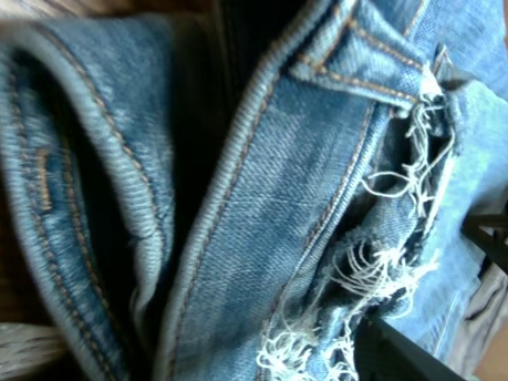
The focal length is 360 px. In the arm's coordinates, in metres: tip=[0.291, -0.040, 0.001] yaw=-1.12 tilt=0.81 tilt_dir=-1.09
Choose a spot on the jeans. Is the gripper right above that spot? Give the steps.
Jeans: at (255, 154)
Spot straight below the gripper: (248, 327)
Offset right in the picture ≈ -0.004 m
Offset up in the picture ≈ 0.050 m
Picture right, in the arm's axes = (cos(yaw), sin(yaw)) = (cos(-1.12), sin(-1.12)) = (0.436, -0.900)
Picture up, in the arm's axes = (-sin(yaw), cos(yaw)) = (0.900, 0.436)
Move = offset right * picture right + offset up * picture up = -0.004 * (0.436, -0.900) + 0.050 * (0.900, 0.436) = (0.043, 0.025) m
New position = tip + move = (0.291, -0.040) + (0.043, 0.025) = (0.334, -0.015) m
Distance to move = sqrt(0.043^2 + 0.025^2) = 0.050 m
Lined up (within 0.02 m)? 0.050 >= 0.02, so no
